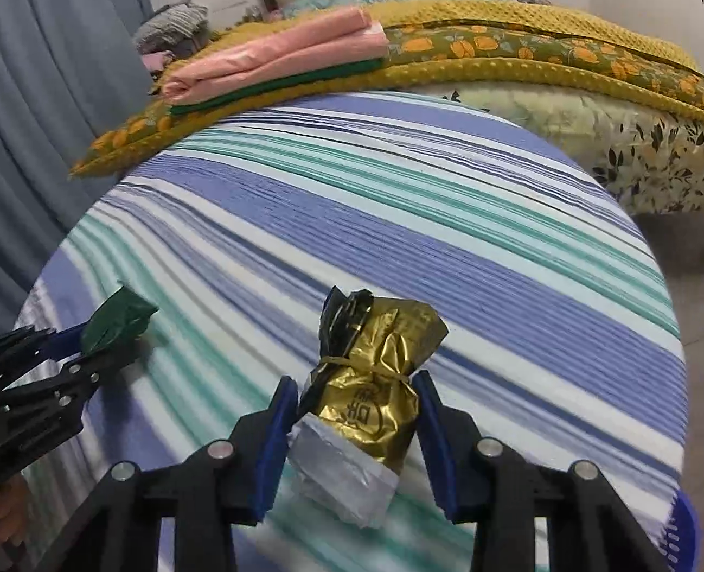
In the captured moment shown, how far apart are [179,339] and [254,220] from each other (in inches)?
4.54

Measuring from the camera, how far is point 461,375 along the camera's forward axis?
0.158 metres

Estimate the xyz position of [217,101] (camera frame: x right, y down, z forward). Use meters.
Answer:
(-0.204, -0.286, 0.426)

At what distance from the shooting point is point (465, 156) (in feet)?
0.895

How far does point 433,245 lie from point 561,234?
9.6 cm

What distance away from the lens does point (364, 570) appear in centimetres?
10.7

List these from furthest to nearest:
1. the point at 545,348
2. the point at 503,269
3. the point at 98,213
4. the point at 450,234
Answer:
the point at 98,213
the point at 450,234
the point at 503,269
the point at 545,348

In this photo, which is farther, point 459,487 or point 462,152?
point 462,152

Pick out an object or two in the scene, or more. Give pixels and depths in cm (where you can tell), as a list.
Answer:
- green wrapper [116, 322]: 17.9 cm
- yellow floral blanket [542, 45]

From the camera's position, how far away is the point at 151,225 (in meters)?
0.302

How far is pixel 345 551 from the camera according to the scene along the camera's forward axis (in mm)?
114

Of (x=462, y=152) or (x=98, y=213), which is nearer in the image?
(x=462, y=152)

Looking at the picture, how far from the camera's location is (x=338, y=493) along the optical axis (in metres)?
0.091

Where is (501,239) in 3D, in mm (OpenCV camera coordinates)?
(100, -32, 207)

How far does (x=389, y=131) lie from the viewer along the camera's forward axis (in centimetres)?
32.1

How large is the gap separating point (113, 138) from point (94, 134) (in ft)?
4.087

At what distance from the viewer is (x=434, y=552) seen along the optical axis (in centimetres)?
10.7

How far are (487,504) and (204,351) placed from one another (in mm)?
184
